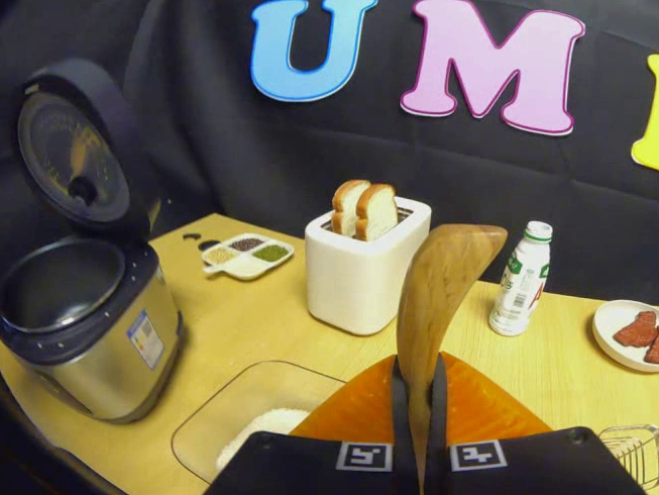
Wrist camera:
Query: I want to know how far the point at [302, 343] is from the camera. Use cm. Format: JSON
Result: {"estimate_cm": 45}
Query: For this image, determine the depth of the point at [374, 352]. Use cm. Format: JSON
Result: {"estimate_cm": 43}
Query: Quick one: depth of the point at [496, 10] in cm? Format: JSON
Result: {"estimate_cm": 42}
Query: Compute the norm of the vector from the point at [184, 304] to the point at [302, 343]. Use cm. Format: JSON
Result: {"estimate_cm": 23}
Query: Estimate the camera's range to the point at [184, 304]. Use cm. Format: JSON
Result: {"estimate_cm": 53}
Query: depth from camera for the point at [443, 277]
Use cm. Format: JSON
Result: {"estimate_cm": 10}
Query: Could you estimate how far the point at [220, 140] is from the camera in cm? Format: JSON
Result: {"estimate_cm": 77}
